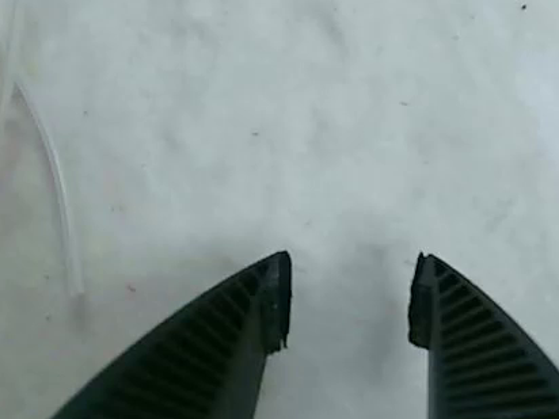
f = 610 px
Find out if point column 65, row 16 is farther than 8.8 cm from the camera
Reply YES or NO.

YES

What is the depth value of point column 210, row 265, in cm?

Roughly 18.9 cm from the viewpoint.

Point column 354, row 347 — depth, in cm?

It's 18.6 cm away.

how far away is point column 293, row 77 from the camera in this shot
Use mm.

It's roughly 193 mm from the lens.

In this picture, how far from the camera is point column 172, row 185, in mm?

That's 192 mm.

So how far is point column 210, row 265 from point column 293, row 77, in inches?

Just about 2.5 in.

